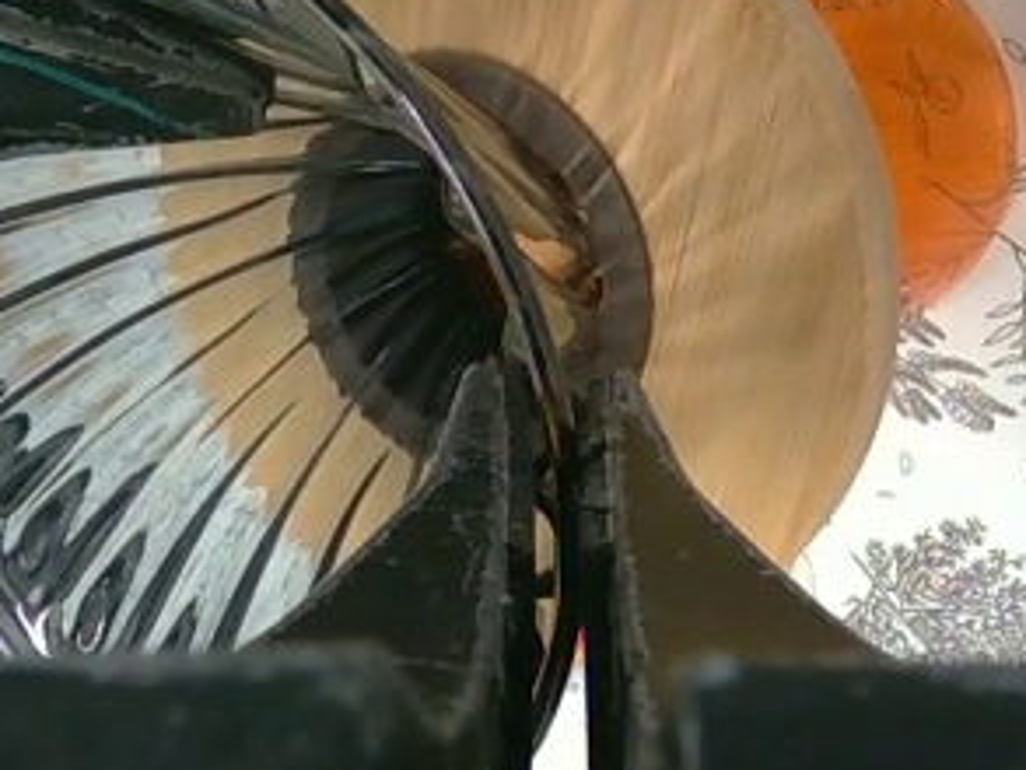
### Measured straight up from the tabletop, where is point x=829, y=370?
14.0 cm

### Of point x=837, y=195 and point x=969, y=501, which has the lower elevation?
Point x=969, y=501

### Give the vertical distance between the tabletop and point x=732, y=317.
14.1 cm

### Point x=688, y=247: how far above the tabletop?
14.2 cm

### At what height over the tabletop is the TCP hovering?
17.3 cm

